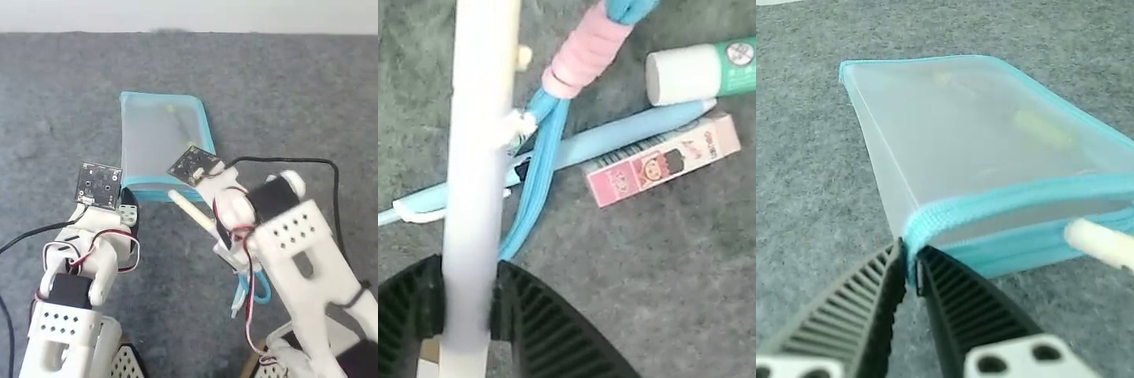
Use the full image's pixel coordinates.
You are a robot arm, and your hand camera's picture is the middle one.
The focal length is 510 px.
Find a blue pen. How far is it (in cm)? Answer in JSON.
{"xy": [616, 143], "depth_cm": 20.3}
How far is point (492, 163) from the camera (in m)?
0.11
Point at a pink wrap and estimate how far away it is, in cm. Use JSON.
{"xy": [596, 35], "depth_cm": 15.3}
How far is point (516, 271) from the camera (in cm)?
13.0
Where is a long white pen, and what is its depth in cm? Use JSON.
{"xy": [480, 127], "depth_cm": 11.0}
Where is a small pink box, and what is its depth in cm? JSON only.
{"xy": [662, 160], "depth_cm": 20.1}
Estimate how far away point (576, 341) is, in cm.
10.2
